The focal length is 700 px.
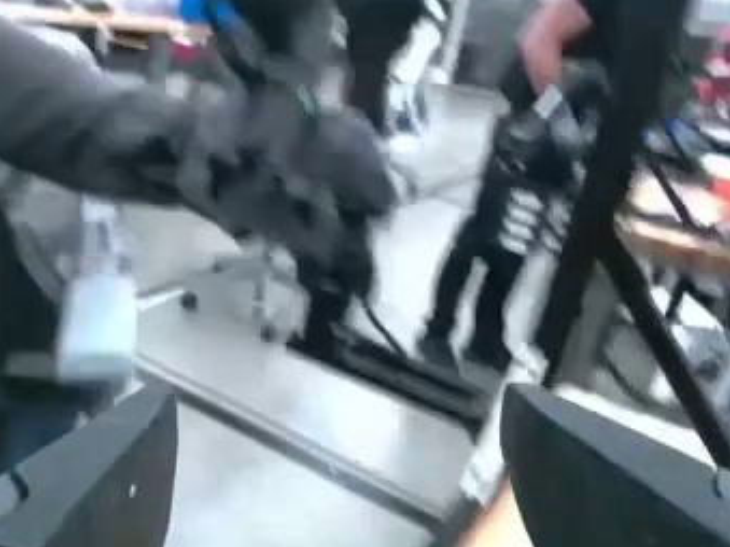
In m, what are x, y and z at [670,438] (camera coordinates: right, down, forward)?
(0.330, 0.180, 0.797)

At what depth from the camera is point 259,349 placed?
261.9 cm

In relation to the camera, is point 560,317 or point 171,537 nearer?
point 560,317

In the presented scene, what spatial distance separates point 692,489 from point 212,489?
1902 millimetres

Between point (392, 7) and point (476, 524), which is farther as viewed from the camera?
point (392, 7)

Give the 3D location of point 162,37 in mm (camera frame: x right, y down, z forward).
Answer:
(-1073, -1248, 3629)

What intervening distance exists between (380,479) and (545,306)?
1.482 meters

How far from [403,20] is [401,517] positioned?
1.525 meters

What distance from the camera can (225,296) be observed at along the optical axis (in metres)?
3.023

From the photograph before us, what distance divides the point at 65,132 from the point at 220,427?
165.5cm

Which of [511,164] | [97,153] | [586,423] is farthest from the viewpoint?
[511,164]

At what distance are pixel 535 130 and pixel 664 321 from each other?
1.403 meters

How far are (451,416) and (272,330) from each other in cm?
211.2

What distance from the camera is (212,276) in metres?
3.190

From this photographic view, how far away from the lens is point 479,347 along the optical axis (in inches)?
109.98

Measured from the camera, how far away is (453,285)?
8.623ft

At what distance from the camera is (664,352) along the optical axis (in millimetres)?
638

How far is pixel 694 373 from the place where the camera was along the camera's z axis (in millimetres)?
636

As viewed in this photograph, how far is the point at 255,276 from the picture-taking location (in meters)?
3.204

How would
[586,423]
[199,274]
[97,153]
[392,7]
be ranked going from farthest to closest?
1. [199,274]
2. [392,7]
3. [97,153]
4. [586,423]

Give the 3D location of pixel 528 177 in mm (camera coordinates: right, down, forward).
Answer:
(449, -266, 2026)

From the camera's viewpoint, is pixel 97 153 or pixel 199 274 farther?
pixel 199 274

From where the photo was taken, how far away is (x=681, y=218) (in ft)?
6.432
